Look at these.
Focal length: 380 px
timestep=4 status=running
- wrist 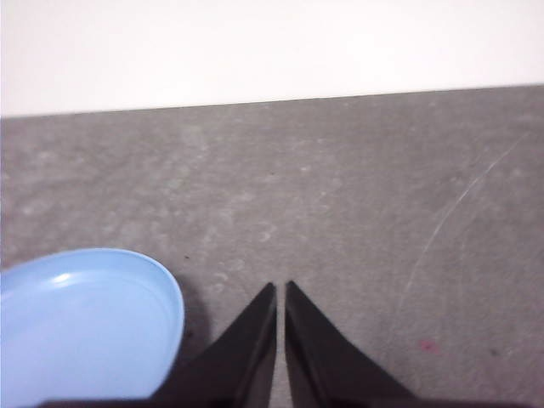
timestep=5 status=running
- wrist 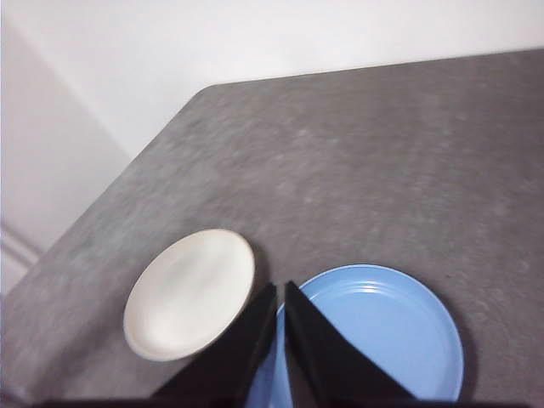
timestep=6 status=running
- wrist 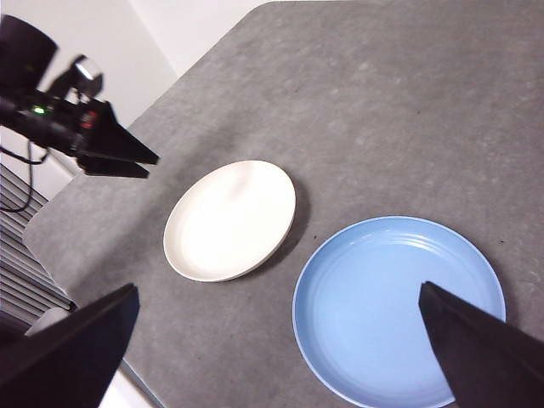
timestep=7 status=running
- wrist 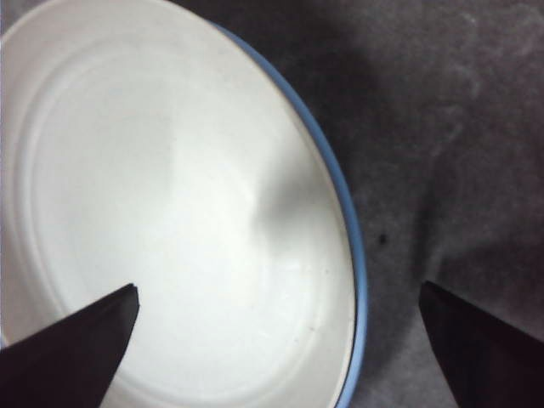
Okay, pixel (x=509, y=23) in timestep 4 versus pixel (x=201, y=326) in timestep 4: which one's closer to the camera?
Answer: Pixel (x=201, y=326) in timestep 4 is closest.
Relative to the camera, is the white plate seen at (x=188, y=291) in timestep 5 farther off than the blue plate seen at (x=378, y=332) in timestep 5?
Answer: Yes
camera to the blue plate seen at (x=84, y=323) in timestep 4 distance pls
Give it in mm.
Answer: 281 millimeters, roughly.
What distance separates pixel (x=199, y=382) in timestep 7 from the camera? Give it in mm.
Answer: Roughly 184 millimeters from the viewpoint.
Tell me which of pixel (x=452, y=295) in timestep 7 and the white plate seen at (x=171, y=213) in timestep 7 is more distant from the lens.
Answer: That's the white plate seen at (x=171, y=213) in timestep 7.
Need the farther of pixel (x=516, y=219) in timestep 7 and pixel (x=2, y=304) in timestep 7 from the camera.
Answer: Pixel (x=2, y=304) in timestep 7 is more distant.
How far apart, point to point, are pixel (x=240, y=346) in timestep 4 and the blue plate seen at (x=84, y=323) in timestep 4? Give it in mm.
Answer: It's about 245 millimeters.
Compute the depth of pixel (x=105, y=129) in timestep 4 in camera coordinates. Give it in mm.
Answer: The depth is 662 millimeters.
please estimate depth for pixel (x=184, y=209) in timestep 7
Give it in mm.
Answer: 172 millimeters from the camera.
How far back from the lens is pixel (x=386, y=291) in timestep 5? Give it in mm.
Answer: 423 millimeters, roughly.
